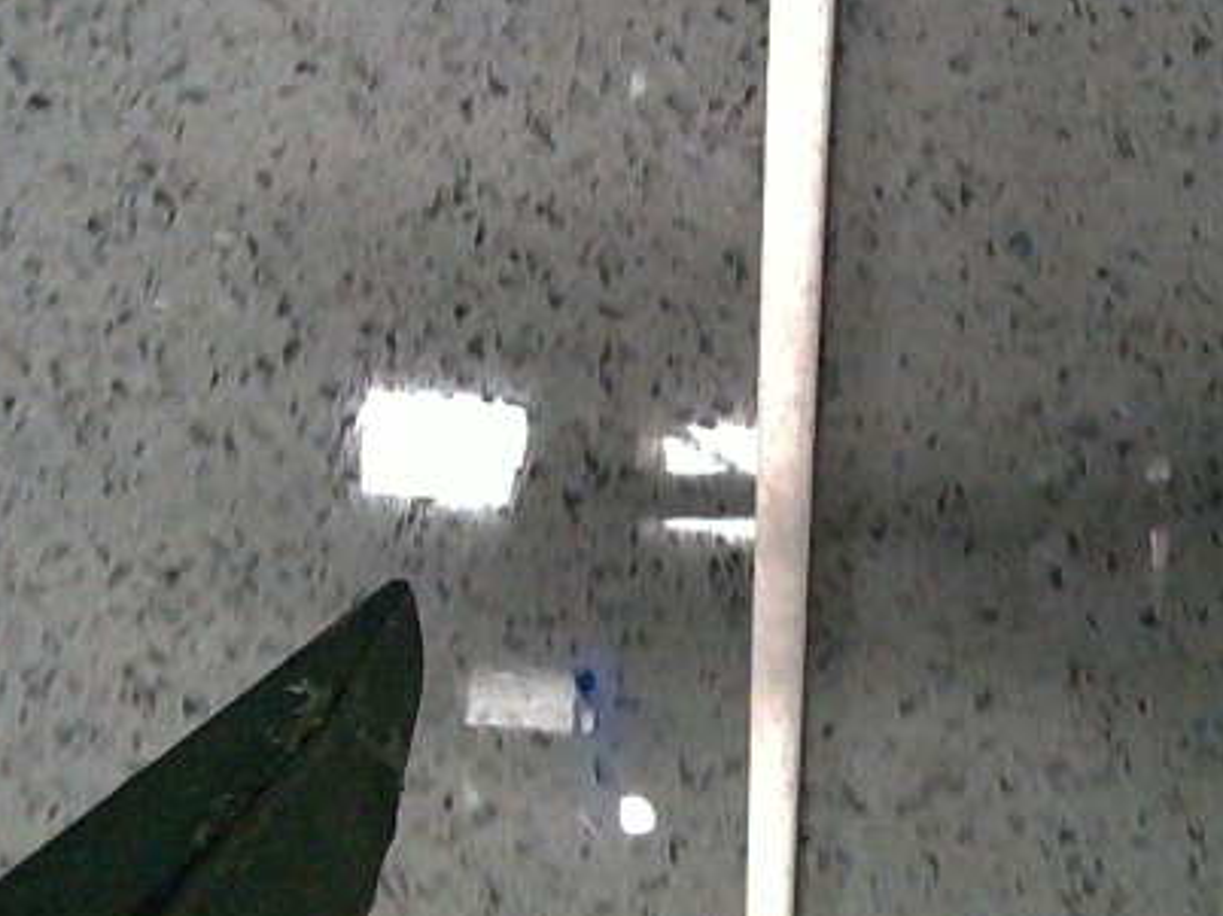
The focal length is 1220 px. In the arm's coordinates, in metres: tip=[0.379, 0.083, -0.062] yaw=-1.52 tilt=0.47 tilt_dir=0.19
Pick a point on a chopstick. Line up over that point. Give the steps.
Chopstick: pixel (795, 299)
Going straight down, the gripper lands at: (886, 520)
Error right in the image ≈ -0.011 m
Error up in the image ≈ 0.026 m
Image right, in the arm's axes = (cos(yaw), sin(yaw)) = (cos(-1.52), sin(-1.52)) = (0.051, -0.999)
Image up, in the arm's axes = (-sin(yaw), cos(yaw)) = (0.999, 0.051)
Move = error right * image right + error up * image up = -0.011 * (0.051, -0.999) + 0.026 * (0.999, 0.051) = (0.025, 0.012) m
Goal = tip + move = (0.379, 0.083) + (0.025, 0.012) = (0.404, 0.095) m
Distance to move = sqrt(0.025^2 + 0.012^2) = 0.028 m
Already lined up (within 0.02 m)? 0.028 >= 0.02, so no
